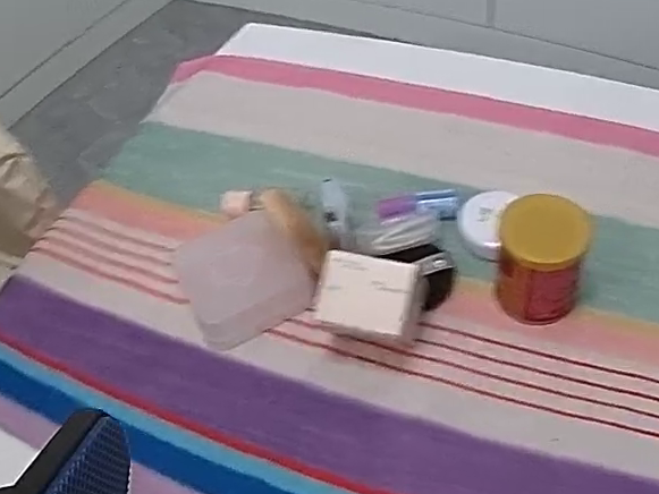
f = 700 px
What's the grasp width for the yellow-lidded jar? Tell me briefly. About 0.048 metres, judging by the image.
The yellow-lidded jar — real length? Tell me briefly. around 0.080 metres
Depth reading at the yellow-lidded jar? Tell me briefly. It's about 0.405 metres away.
